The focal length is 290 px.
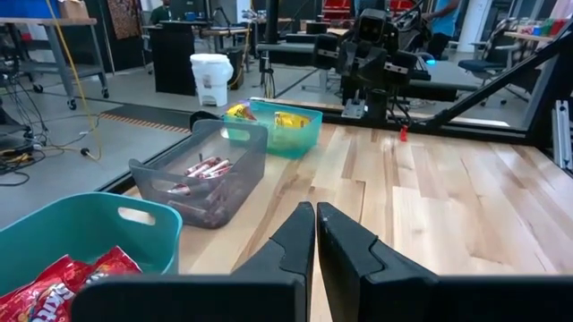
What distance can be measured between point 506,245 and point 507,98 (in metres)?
4.559

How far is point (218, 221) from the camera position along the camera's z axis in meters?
0.375

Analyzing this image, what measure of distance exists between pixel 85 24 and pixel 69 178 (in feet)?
7.262

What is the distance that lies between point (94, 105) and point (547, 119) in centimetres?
440.1

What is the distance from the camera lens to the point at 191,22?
385.2 cm

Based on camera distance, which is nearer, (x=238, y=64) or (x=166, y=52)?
(x=166, y=52)

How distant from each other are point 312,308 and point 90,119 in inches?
144.75

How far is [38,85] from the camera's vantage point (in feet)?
13.594

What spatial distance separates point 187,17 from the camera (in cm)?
422.7

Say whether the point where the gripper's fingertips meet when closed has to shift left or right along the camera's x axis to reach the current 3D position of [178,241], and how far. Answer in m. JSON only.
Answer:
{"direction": "left", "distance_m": 0.111}

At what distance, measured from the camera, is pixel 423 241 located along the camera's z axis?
1.207ft

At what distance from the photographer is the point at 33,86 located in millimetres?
4107

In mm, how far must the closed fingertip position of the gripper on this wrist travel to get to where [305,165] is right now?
440

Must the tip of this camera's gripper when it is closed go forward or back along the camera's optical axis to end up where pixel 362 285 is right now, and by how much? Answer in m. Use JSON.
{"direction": "back", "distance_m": 0.051}

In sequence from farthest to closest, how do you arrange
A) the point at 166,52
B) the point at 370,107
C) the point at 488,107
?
the point at 166,52 → the point at 488,107 → the point at 370,107

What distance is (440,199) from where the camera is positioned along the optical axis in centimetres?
45.2

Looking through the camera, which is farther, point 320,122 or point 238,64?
point 238,64

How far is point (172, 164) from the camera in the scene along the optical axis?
0.495 metres

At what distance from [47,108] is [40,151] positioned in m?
1.387

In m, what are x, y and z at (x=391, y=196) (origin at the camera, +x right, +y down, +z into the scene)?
(0.162, 0.052, 0.458)

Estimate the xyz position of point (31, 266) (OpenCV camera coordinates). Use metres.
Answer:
(-0.241, 0.097, 0.269)

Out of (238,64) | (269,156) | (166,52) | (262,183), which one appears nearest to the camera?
(262,183)

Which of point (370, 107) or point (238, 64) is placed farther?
point (238, 64)

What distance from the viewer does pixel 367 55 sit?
0.524 metres

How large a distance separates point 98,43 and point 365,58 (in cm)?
442.2

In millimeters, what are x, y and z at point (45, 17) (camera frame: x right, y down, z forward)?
(-2500, -1501, 2946)

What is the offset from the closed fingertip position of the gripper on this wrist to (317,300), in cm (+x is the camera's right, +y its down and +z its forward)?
(1.8, 11.8, 17.8)
